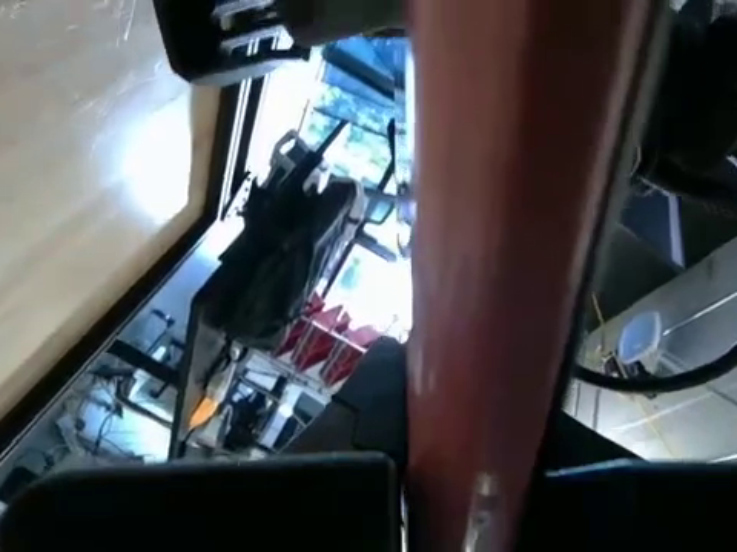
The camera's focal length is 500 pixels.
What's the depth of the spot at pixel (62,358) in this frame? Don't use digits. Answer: fifty-one centimetres
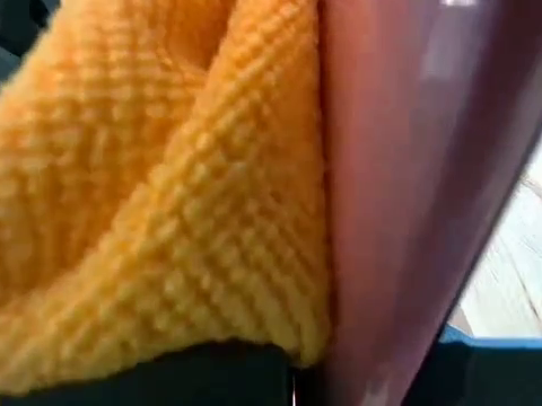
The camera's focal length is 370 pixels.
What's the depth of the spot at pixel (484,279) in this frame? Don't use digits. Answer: twenty-three centimetres
